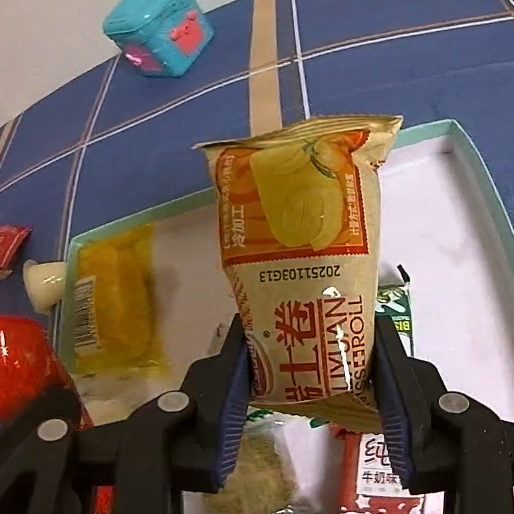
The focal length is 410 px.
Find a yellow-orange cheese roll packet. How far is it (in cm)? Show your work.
Position in the image: (298, 201)
Endpoints: (280, 410), (301, 122)
Span in pixels = √((301 − 280)² + (410 − 122)²) = 289 px
Physical span ≈ 8.1 cm
Distance from the camera = focal length × physical span / span in pixels = 410 × 8.1 / 289 = 11.5 cm
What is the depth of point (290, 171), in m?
0.11
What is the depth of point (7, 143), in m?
0.47
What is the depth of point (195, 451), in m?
0.07
